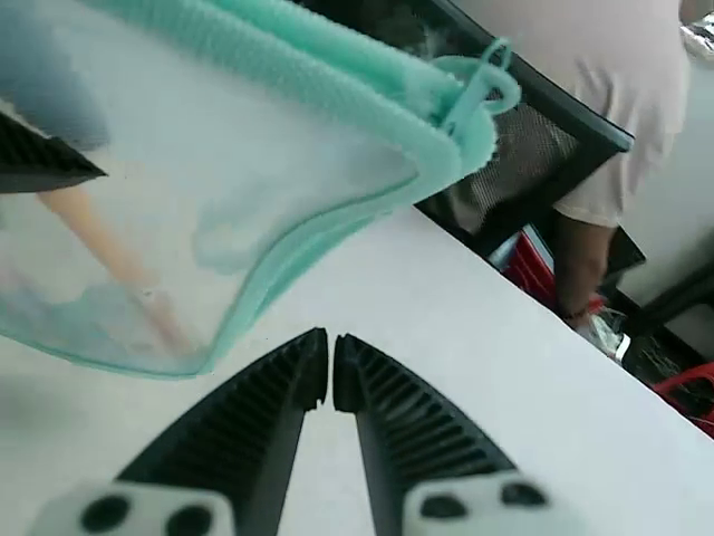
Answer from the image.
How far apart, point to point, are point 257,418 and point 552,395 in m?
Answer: 0.444 m
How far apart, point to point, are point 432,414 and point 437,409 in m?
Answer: 0.002 m
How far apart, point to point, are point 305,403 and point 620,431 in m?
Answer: 0.486 m
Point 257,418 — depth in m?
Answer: 0.099 m
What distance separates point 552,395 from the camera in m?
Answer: 0.484 m
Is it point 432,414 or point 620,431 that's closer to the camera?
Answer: Point 432,414
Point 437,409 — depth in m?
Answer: 0.100 m
